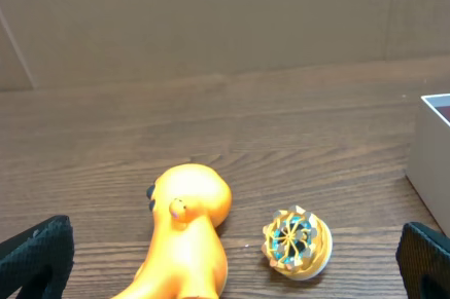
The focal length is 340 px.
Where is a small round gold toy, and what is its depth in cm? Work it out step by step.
Pixel: (297, 247)
Opposite edges: (269, 225), (326, 263)
Span in pixels = √((326 − 269)² + (263 − 225)²) = 69 px
True span ≈ 5.0 cm
Distance from the camera = focal length × true span / span in pixels = 340 × 5.0 / 69 = 24.6 cm
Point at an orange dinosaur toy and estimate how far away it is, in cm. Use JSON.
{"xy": [182, 271], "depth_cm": 20.3}
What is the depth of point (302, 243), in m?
0.25
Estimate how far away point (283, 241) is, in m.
0.25
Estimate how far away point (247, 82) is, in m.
0.57
